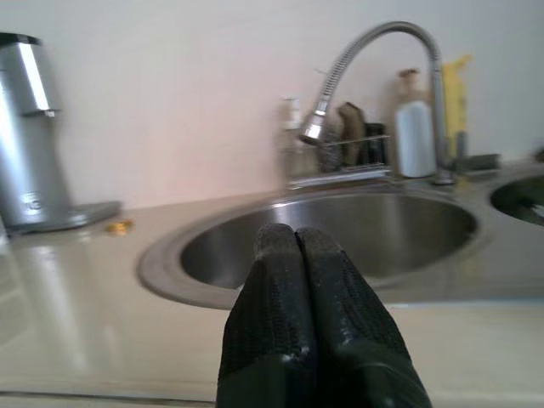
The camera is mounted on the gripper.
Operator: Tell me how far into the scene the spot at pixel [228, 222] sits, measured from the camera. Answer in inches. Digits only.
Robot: 22.4
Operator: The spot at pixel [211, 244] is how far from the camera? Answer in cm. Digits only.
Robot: 53.0
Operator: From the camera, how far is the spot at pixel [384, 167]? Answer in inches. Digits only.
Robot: 24.4
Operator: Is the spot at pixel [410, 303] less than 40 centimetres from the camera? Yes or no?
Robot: Yes
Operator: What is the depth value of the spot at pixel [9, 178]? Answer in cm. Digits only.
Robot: 70.1
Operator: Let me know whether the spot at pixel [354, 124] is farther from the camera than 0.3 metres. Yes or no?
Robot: Yes
